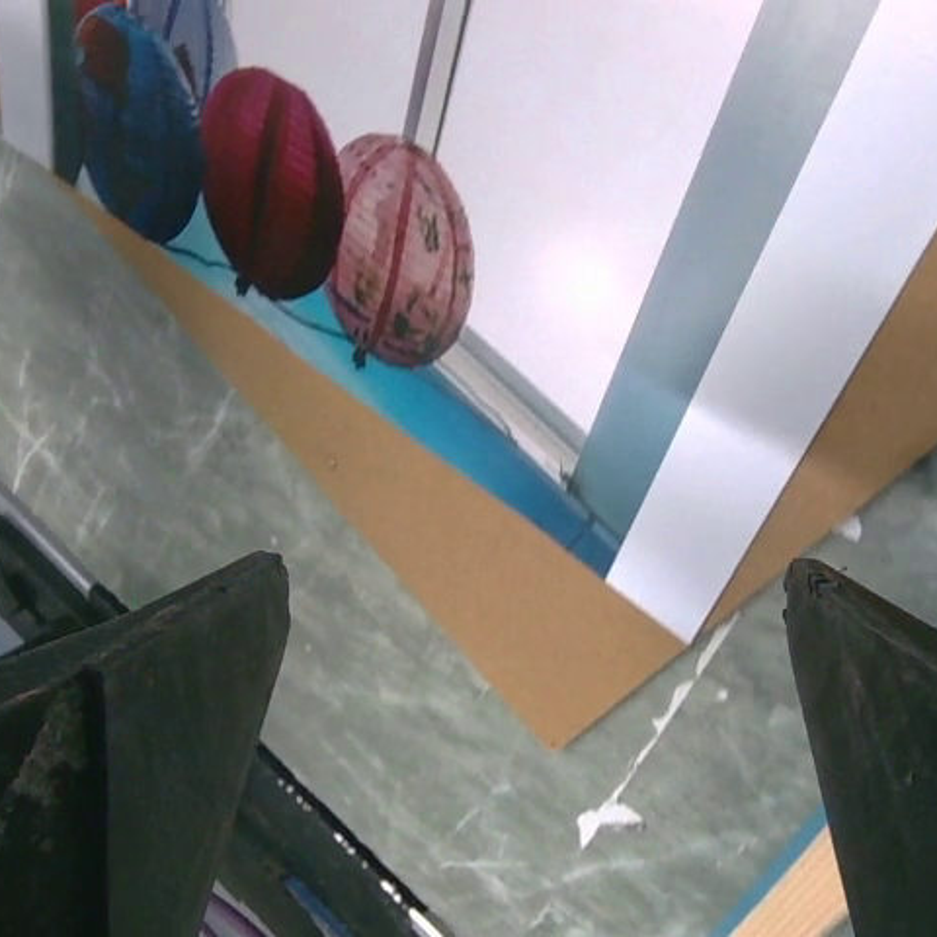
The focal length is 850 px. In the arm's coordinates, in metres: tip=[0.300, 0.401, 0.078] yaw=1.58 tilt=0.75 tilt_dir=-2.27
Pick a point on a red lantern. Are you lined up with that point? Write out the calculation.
Red lantern: at (397, 287)
Spot straight below the gripper: (687, 466)
Offset right in the picture ≈ -0.086 m
Offset up in the picture ≈ 0.031 m
Picture right, in the arm's axes = (cos(yaw), sin(yaw)) = (cos(1.58), sin(1.58)) = (-0.009, 1.000)
Picture up, in the arm's axes = (-sin(yaw), cos(yaw)) = (-1.000, -0.009)
Move = offset right * picture right + offset up * picture up = -0.086 * (-0.009, 1.000) + 0.031 * (-1.000, -0.009) = (-0.030, -0.086) m
Target = tip + move = (0.300, 0.401) + (-0.030, -0.086) = (0.270, 0.315) m
Length of the move = sqrt((-0.030)^2 + (-0.086)^2) = 0.091 m
Lined up (within 0.02 m)? 0.091 >= 0.02, so no
